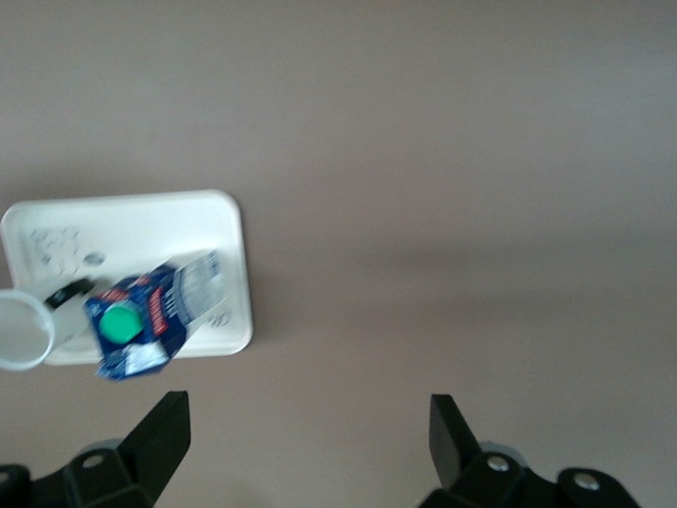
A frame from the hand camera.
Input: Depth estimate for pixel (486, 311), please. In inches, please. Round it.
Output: 22
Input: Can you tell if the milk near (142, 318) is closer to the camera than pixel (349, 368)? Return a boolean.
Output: true
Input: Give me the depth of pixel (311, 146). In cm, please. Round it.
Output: 51
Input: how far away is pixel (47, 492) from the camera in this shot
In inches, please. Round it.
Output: 4
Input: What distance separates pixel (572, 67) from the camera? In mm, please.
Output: 488
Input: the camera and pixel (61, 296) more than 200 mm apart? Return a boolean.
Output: true
